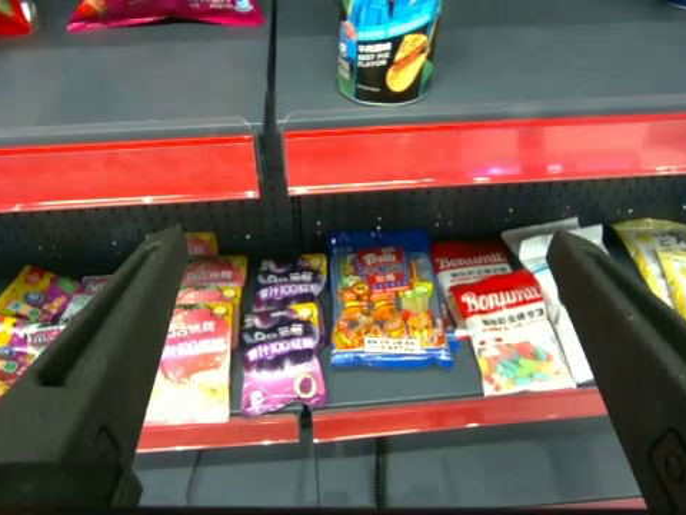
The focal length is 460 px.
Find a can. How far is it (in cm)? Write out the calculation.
Location: (388, 27)
Edges: (339, 52), (433, 52)
Apparent span = 433 - 339 = 94 px
True span ≈ 5.9 cm
Depth = focal length · true span / apparent span = 460 · 5.9 / 94 = 28.9 cm
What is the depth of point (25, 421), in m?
0.070
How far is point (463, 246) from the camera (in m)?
0.769
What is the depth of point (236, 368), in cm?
62.2
